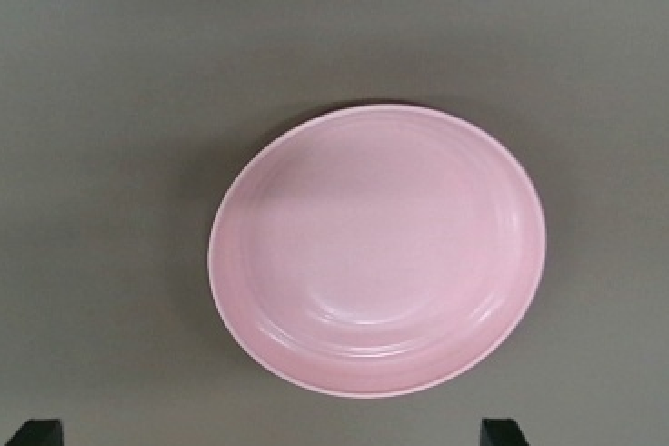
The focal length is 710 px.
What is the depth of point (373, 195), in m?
0.420
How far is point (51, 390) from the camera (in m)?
0.465
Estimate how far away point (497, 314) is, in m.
0.443
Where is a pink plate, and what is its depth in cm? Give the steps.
Position in the image: (379, 241)
Edge pixels: (209, 251), (544, 251)
Apparent size = 544 - 209 = 335 px
Actual size ≈ 19.7 cm
Distance = focal length × actual size / apparent size = 710 × 19.7 / 335 = 41.8 cm
